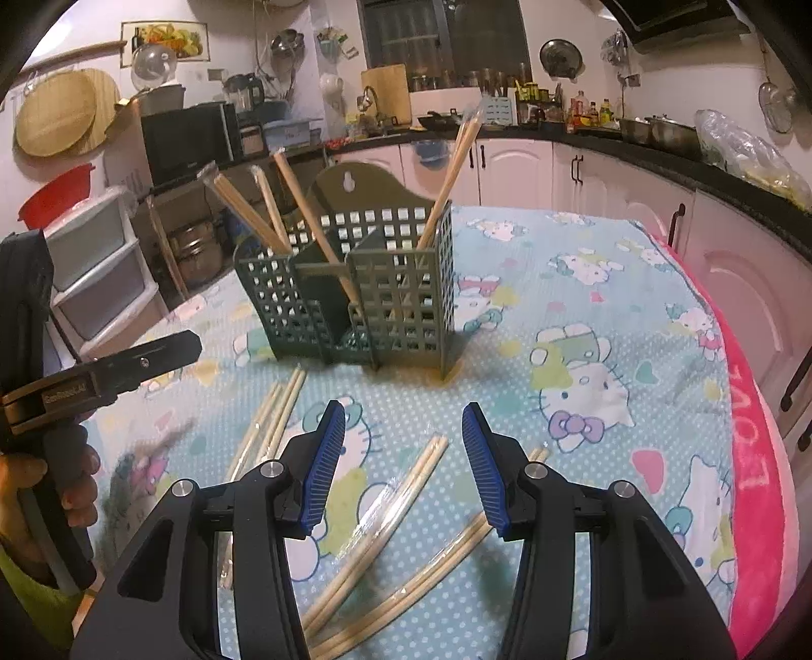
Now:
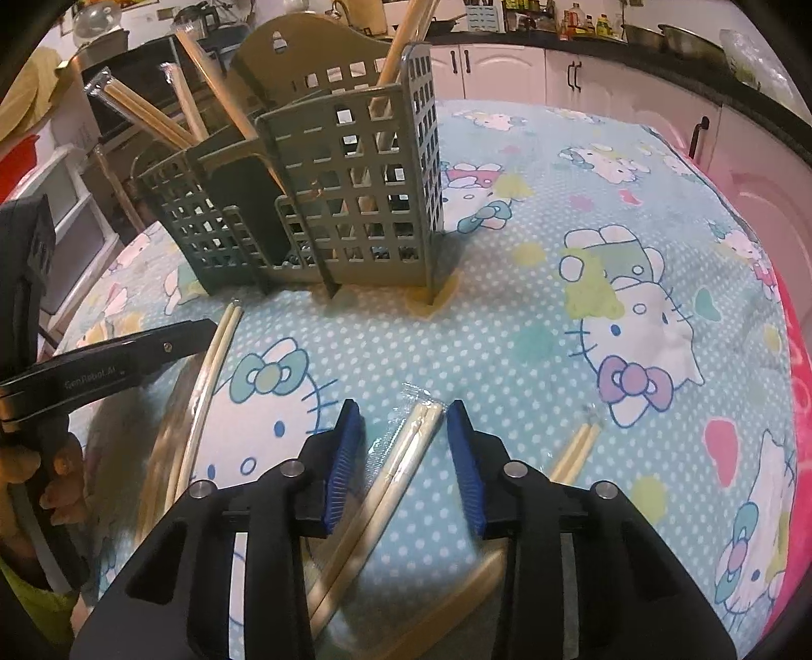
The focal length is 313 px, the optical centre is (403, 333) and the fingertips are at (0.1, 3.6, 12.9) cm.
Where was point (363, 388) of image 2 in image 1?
[399, 428]
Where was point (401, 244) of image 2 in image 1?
[426, 340]
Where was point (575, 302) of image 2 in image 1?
[537, 379]
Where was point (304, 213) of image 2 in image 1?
[367, 315]
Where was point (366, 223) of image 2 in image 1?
[406, 326]
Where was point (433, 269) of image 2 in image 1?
[445, 357]
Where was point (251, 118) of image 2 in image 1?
[327, 238]
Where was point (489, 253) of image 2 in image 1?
[483, 347]
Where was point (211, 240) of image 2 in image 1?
[290, 321]
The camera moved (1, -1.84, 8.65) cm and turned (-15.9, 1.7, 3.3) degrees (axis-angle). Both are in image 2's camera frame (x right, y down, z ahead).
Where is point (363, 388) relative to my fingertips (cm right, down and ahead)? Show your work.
Match in image 1: (399, 428)
Lens distortion: too large to triangulate
Estimated depth ≈ 13.6 cm
Right of the camera = (x − centre x) × depth ÷ focal length = (363 − 403) × 13.6 ÷ 313 = -1.7 cm
Down from the camera = (y − centre y) × depth ÷ focal length = (388 − 333) × 13.6 ÷ 313 = 2.4 cm
Offset = (right, down, depth) − fingertips = (-1.7, 2.4, 13.6) − (0.1, 3.6, 12.9) = (-1.8, -1.2, 0.7) cm
Is that point where the fingertips would close? maybe
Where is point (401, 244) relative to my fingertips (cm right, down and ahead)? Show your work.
Match in image 1: (426, 340)
Lens distortion: small
Without the rotation = (426, 340) rotated by (15.9, -1.7, -3.3) degrees = (415, 250)
Parallax in x = 415 − 401 = 14 px
Pixels from centre = 415 − 403 = 12 px
Depth = (focal length × move right − pixels from centre × move ahead) ÷ parallax = (313 × 1 − 12 × 8.65) ÷ 14 = (313 − 103.8) ÷ 14 = 209.2 ÷ 14 = 14.9 cm
Right of the camera ≈ -0.1 cm
Down from the camera ≈ -4.4 cm
Offset = (right, down, depth) − fingertips = (-0.1, -4.4, 14.9) − (0.1, 3.6, 12.9) = (-0.2, -8.0, 2.0) cm
Is that point where the fingertips would close? no
